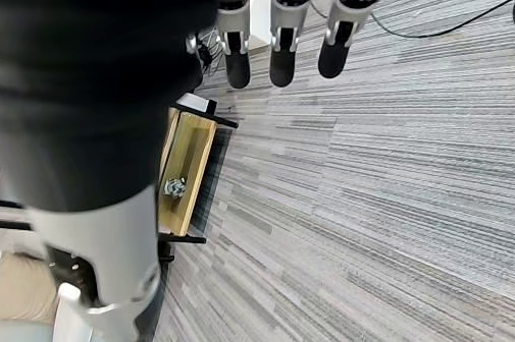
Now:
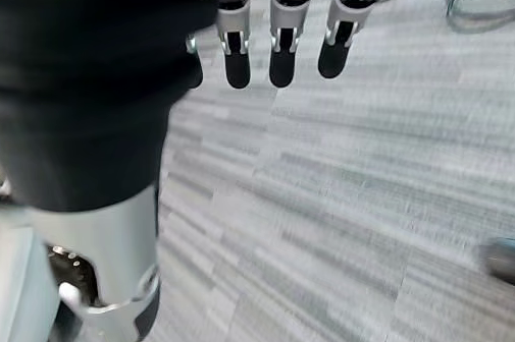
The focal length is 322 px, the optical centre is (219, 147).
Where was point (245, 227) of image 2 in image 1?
[308, 265]
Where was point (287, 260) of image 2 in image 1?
[355, 304]
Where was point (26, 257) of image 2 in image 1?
hidden
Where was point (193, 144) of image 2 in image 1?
[251, 178]
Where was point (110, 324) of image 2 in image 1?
on the gripper
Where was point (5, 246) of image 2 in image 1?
hidden
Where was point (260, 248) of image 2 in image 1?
[325, 289]
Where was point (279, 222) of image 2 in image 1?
[345, 262]
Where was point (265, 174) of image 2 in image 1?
[327, 210]
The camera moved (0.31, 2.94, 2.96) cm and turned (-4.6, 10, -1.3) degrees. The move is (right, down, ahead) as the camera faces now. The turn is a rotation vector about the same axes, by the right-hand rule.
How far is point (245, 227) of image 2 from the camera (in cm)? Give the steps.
Match in image 1: (308, 265)
Lens distortion: small
Corrected for the turn = (308, 265) rotated by (4.6, -10, 1.3) degrees = (246, 235)
Disparity in y = 235 − 227 = 8 px, too small to triangulate
Depth by eye ≈ 89.3 cm
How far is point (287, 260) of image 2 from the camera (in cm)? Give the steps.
Match in image 1: (355, 304)
Lens distortion: small
Corrected for the turn = (355, 304) rotated by (4.6, -10, 1.3) degrees = (286, 268)
Disparity in y = 268 − 260 = 8 px, too small to triangulate
Depth by eye ≈ 77.0 cm
